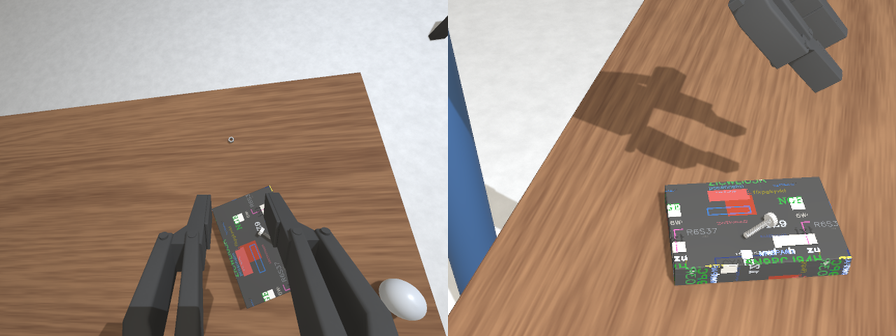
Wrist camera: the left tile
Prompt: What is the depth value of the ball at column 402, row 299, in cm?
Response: approx. 21.2cm

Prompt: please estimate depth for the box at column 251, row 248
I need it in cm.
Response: approx. 26.4cm

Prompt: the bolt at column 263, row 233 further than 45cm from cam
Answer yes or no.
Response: no

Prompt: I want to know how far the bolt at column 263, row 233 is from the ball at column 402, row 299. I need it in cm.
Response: approx. 17.2cm

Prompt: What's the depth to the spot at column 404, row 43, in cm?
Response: approx. 113.6cm

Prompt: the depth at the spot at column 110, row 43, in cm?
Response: approx. 148.3cm

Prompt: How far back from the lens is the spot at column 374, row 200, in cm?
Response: approx. 28.1cm

